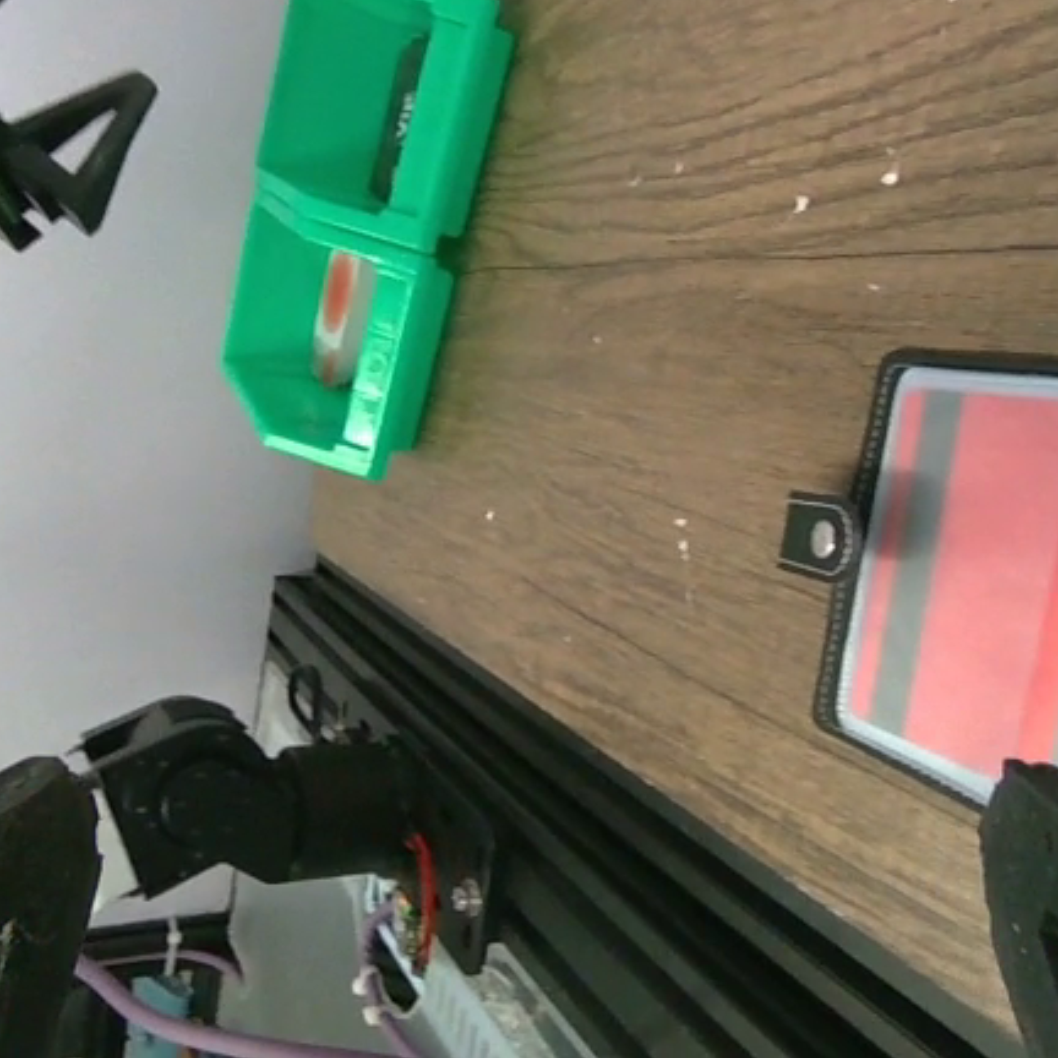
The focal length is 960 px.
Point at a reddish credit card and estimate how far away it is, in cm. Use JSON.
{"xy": [995, 481], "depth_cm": 21.8}
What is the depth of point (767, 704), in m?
0.285
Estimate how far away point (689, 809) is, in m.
0.309
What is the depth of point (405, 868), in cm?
45.6
